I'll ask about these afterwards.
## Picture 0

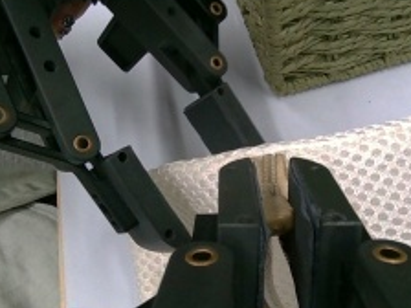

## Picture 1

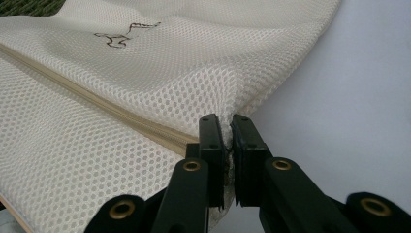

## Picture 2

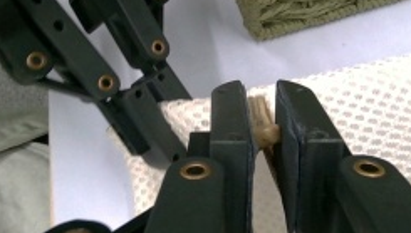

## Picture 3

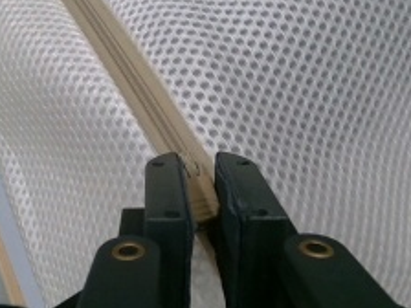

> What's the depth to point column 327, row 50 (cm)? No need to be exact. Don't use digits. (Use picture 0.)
Eighteen centimetres.
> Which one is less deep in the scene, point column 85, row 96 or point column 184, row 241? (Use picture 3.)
Point column 184, row 241.
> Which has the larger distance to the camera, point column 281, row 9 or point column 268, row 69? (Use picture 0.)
Point column 268, row 69.
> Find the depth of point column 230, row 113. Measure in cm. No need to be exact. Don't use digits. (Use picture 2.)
Eight centimetres.
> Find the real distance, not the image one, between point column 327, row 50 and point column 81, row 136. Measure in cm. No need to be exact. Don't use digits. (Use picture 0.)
Twelve centimetres.
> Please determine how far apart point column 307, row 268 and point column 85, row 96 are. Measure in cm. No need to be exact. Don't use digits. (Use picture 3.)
Eleven centimetres.
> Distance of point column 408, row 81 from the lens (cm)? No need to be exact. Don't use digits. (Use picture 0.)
Nineteen centimetres.
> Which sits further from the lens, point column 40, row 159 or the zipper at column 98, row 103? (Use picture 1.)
The zipper at column 98, row 103.
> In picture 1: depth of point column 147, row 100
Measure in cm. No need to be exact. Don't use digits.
Fourteen centimetres.
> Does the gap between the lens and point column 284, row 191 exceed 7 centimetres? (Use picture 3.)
Yep.
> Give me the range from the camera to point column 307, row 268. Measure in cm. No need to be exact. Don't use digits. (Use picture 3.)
Seven centimetres.
